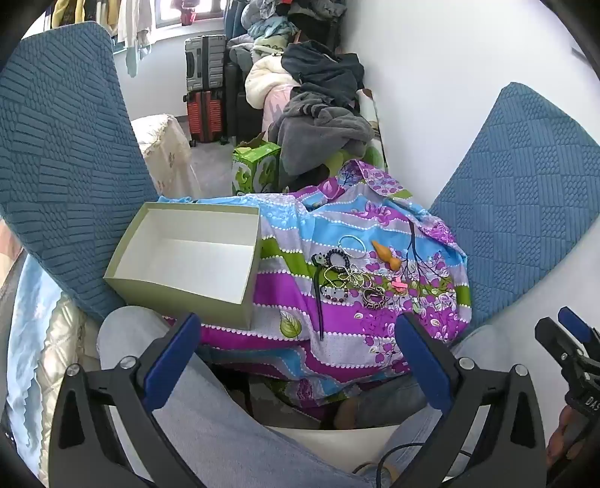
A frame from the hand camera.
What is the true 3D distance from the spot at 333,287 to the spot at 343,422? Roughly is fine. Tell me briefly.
It comes to 41 centimetres.
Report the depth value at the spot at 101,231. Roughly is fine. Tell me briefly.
Its depth is about 28 centimetres.
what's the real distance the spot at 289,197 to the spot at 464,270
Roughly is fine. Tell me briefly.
~46 centimetres
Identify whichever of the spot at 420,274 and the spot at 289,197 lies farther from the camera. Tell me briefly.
The spot at 289,197 lies farther out.
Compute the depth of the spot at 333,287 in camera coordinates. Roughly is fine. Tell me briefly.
Estimated at 42 centimetres.
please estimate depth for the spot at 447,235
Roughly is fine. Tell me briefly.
About 48 centimetres from the camera.
